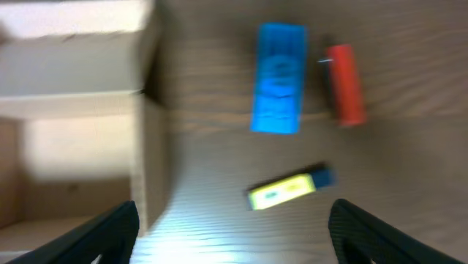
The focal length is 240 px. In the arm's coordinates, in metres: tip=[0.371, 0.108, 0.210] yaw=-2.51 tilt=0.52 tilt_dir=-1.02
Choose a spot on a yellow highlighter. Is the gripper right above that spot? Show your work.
Yellow highlighter: at (268, 194)
Where the gripper would land: (225, 172)
Offset right in the image ≈ 0.056 m
Offset up in the image ≈ -0.027 m
Image right, in the arm's axes = (cos(yaw), sin(yaw)) = (cos(-2.51), sin(-2.51)) = (-0.807, -0.590)
Image up, in the arm's axes = (-sin(yaw), cos(yaw)) = (0.590, -0.807)
Move = offset right × image right + offset up × image up = 0.056 × (-0.807, -0.590) + (-0.027) × (0.590, -0.807) = (-0.061, -0.011) m
New position = tip + move = (0.371, 0.108) + (-0.061, -0.011) = (0.310, 0.097) m
Distance to move = √((-0.061)² + (-0.011)²) = 0.062 m
Lined up (within 0.02 m)? 0.062 ≥ 0.02, so no
